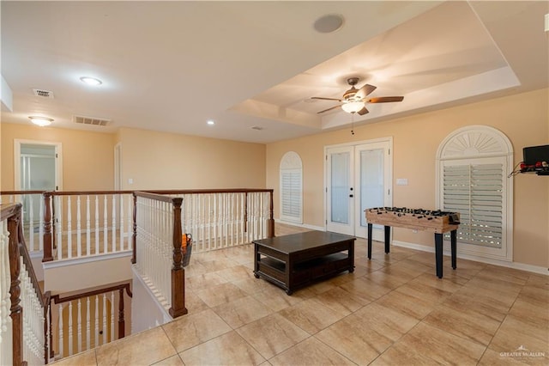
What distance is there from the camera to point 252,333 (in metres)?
2.16

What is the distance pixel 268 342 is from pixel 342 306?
96 centimetres

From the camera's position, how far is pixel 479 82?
3641 millimetres

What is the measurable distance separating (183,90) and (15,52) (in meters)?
1.64

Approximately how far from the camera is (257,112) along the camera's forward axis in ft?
15.9

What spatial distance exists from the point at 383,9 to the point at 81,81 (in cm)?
347

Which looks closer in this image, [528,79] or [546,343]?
[546,343]

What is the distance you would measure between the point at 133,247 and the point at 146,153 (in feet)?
8.93

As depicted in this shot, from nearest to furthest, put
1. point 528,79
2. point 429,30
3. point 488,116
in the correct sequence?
1. point 429,30
2. point 528,79
3. point 488,116

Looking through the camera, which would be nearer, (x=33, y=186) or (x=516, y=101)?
(x=516, y=101)

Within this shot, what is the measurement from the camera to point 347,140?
230 inches

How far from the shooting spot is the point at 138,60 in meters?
2.64

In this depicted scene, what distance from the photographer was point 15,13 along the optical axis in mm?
1912

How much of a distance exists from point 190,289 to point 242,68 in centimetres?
268

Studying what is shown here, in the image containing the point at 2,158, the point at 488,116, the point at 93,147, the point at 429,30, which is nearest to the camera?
the point at 429,30

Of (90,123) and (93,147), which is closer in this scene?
(90,123)

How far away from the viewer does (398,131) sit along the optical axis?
500 centimetres

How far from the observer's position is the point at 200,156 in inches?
268

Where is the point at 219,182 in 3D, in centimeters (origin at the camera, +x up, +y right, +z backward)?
(1, -159, -718)

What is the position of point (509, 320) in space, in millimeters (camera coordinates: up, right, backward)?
(-1295, 2215, -2352)

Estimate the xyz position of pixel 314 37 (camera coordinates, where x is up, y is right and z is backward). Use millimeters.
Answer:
(1304, 358, -2242)

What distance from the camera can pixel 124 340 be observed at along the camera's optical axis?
2066mm

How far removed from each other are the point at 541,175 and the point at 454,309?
7.63 feet
